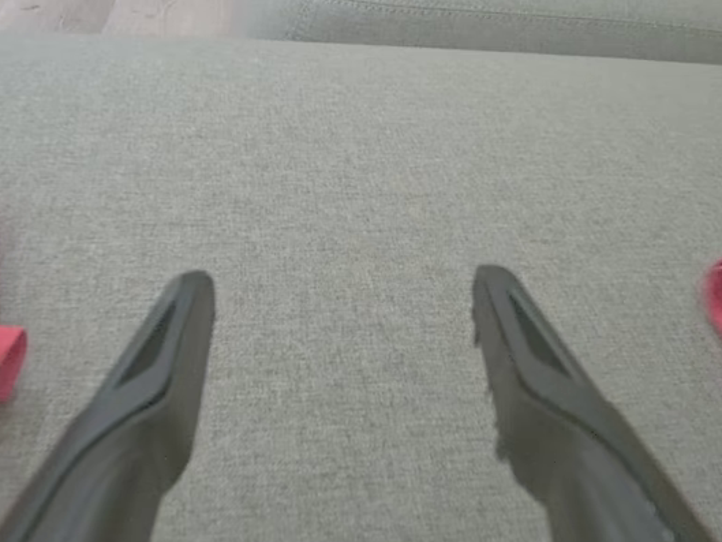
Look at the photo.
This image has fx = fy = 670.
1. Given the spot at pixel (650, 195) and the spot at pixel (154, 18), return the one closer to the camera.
Between the spot at pixel (154, 18) and the spot at pixel (650, 195), the nearer to the camera turns out to be the spot at pixel (650, 195).
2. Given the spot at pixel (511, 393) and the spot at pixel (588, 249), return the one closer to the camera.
Between the spot at pixel (588, 249) and the spot at pixel (511, 393), the nearer to the camera turns out to be the spot at pixel (511, 393).
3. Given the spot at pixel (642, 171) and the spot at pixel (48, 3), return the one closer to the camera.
Between the spot at pixel (48, 3) and the spot at pixel (642, 171), the nearer to the camera turns out to be the spot at pixel (642, 171).
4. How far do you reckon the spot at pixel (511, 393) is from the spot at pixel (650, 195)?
The real-world distance between the spot at pixel (511, 393) and the spot at pixel (650, 195) is approximately 0.240 m.
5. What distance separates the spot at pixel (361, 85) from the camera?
The distance from the camera to the spot at pixel (361, 85) is 0.354 m.
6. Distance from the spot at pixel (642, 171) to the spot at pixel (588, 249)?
The 3D distance between the spot at pixel (588, 249) and the spot at pixel (642, 171) comes to 0.075 m.
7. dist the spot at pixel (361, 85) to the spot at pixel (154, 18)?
Between the spot at pixel (361, 85) and the spot at pixel (154, 18), the distance is 1.112 m.
